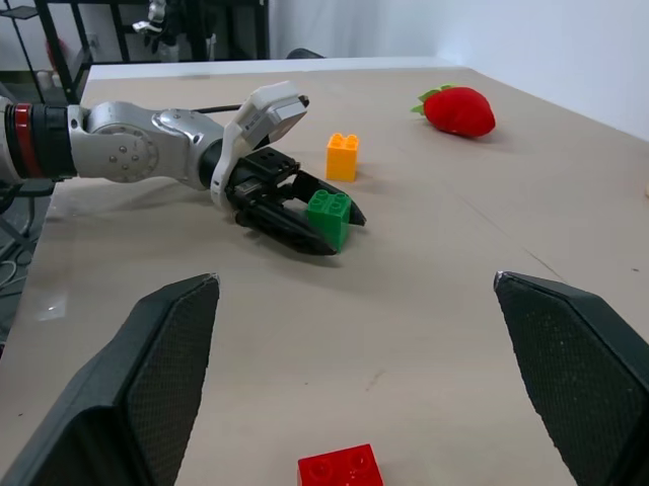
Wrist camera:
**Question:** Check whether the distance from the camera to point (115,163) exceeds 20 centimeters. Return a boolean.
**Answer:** true

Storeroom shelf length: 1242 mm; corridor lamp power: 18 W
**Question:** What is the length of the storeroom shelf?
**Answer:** 1242 mm

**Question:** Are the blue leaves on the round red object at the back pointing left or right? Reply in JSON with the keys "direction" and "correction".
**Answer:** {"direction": "left", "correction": "The leaves are green, not blue."}

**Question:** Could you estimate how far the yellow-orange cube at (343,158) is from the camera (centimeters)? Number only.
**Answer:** 40.4

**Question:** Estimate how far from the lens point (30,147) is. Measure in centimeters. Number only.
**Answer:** 30.0

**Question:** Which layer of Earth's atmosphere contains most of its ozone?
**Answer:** Most of Earth's ozone is in the stratosphere.

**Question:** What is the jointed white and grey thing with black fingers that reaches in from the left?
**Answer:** A robot arm

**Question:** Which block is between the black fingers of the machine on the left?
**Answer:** The green block

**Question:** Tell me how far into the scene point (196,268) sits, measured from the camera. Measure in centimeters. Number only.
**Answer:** 29.7

